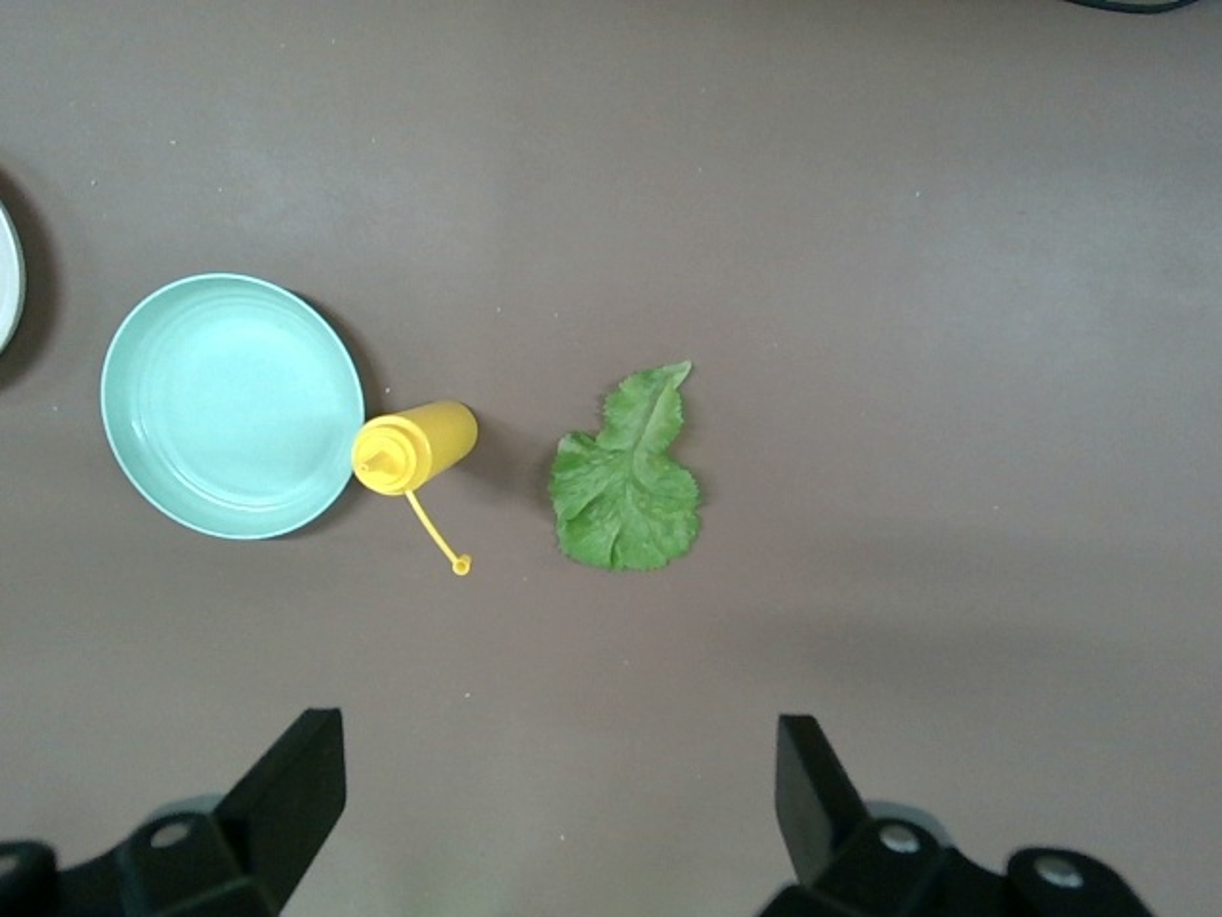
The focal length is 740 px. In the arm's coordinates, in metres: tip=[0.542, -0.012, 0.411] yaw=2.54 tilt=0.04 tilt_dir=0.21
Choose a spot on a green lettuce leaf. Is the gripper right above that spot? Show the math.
Green lettuce leaf: pixel (625, 501)
Spot straight below the gripper: (611, 462)
Offset right in the image ≈ 0.010 m
Offset up in the image ≈ -0.031 m
Image right, in the arm's axes = (cos(yaw), sin(yaw)) = (cos(2.54), sin(2.54)) = (-0.824, 0.566)
Image up, in the arm's axes = (-sin(yaw), cos(yaw)) = (-0.566, -0.824)
Move = offset right · image right + offset up · image up = 0.010 · (-0.824, 0.566) + (-0.031) · (-0.566, -0.824) = (0.009, 0.031) m
Target = tip + move = (0.542, -0.012) + (0.009, 0.031) = (0.551, 0.019) m
Length of the move = √(0.009² + 0.031²) = 0.032 m
Lined up (within 0.02 m)? 0.032 ≥ 0.02, so no
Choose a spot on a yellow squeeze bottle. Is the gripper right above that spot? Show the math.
Yellow squeeze bottle: pixel (401, 449)
Spot straight below the gripper: (611, 462)
Offset right in the image ≈ -0.114 m
Offset up in the image ≈ 0.031 m
Image right, in the arm's axes = (cos(yaw), sin(yaw)) = (cos(2.54), sin(2.54)) = (-0.824, 0.566)
Image up, in the arm's axes = (-sin(yaw), cos(yaw)) = (-0.566, -0.824)
Move = offset right · image right + offset up · image up = -0.114 · (-0.824, 0.566) + 0.031 · (-0.566, -0.824) = (0.076, -0.090) m
Target = tip + move = (0.542, -0.012) + (0.076, -0.090) = (0.618, -0.102) m
Length of the move = √(0.076² + (-0.090)²) = 0.118 m
Lined up (within 0.02 m)? 0.118 ≥ 0.02, so no
